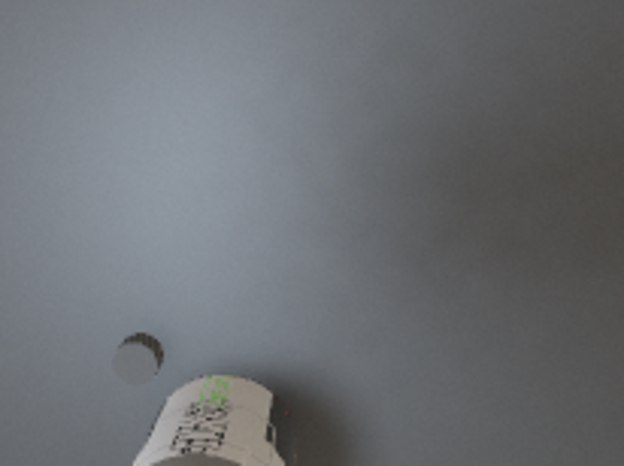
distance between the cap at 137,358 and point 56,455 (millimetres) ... 56
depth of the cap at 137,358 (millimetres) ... 328
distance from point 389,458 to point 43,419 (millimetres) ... 128
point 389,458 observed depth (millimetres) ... 347
